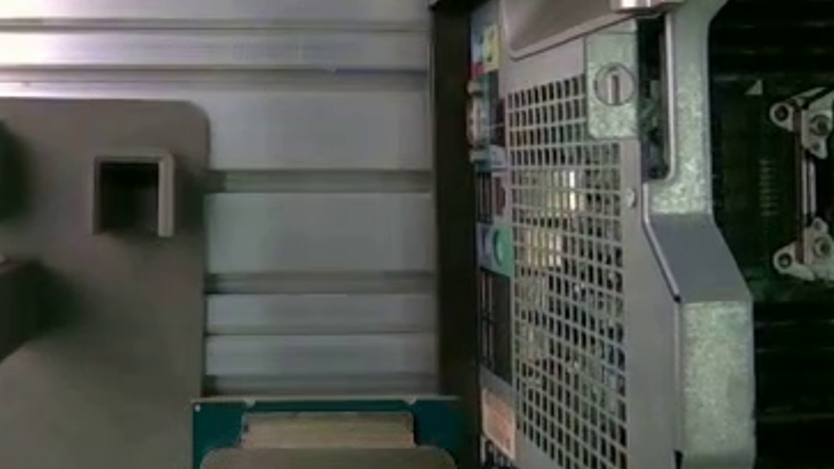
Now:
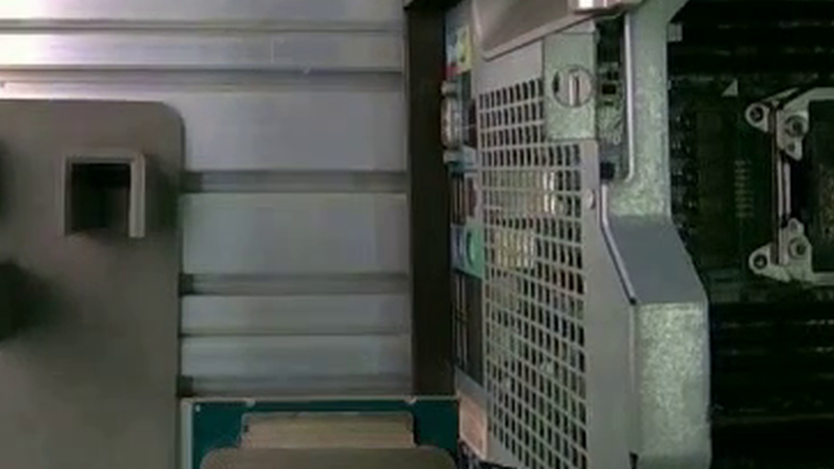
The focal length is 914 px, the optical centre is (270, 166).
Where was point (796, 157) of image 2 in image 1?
[820, 156]
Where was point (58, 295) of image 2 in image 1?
[84, 294]
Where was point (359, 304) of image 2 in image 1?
[383, 303]
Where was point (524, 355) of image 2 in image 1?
[557, 353]
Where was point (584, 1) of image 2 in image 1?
[627, 0]
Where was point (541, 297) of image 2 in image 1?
[575, 296]
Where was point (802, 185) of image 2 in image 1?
[828, 183]
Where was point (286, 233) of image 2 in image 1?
[310, 232]
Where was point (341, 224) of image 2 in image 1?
[365, 223]
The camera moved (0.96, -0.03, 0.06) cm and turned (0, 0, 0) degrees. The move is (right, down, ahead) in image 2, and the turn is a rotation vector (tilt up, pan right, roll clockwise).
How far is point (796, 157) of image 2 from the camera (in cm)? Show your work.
In image 1: (820, 156)
Lens distortion: small
With the camera's turn undone = (820, 156) rotated by (0, 0, 0) degrees = (820, 156)
Parallax in x = 820 − 796 = 24 px
Pixels from centre = 820 − 270 = 550 px
Depth = (focal length × move right − pixels from centre × move ahead) ÷ parallax = (914 × 0.96 − 550 × 0.06) ÷ 24 = (877.44 − 33) ÷ 24 = 844.44 ÷ 24 = 35.2 cm
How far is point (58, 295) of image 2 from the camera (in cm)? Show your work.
In image 1: (84, 294)
Lens distortion: small
With the camera's turn undone = (84, 294) rotated by (0, 0, 0) degrees = (84, 294)
Parallax in x = 84 − 58 = 26 px
Pixels from centre = 84 − 270 = -186 px
Depth = (focal length × move right − pixels from centre × move ahead) ÷ parallax = (914 × 0.96 − (-186) × 0.06) ÷ 26 = (877.44 − (-11.16)) ÷ 26 = 888.6 ÷ 26 = 34.2 cm
